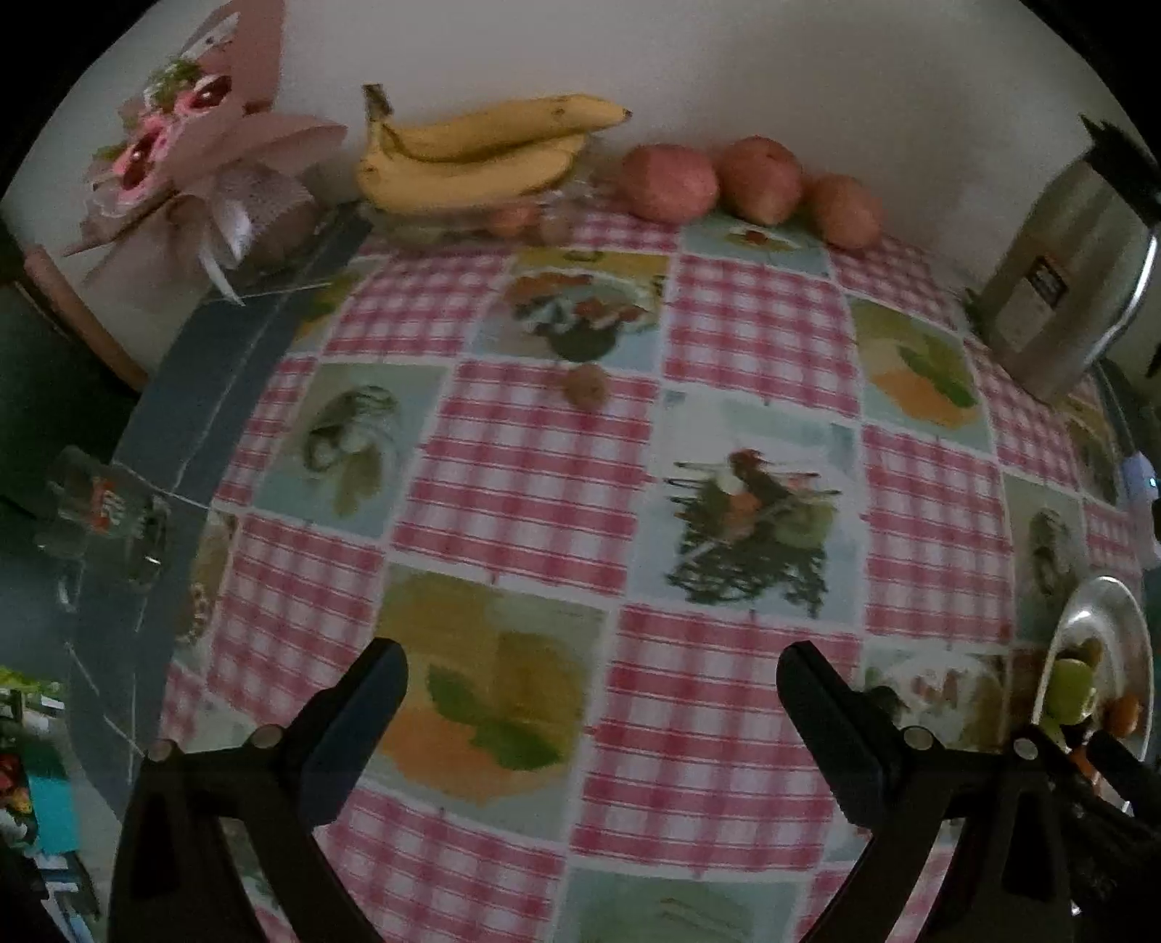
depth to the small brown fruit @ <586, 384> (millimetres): 241
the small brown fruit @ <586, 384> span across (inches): 1.1
